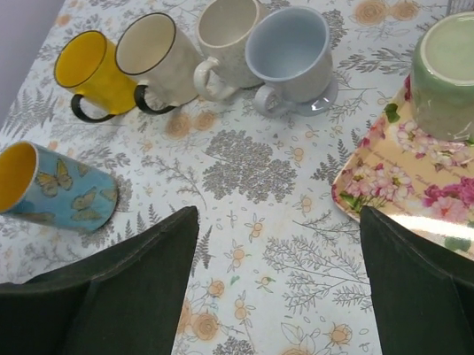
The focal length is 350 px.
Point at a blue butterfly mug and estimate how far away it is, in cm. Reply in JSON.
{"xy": [47, 189], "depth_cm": 38.1}
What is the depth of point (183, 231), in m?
0.128
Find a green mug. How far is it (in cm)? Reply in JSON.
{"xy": [469, 59], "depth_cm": 27.3}
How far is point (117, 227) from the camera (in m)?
0.449
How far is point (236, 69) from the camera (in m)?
0.393
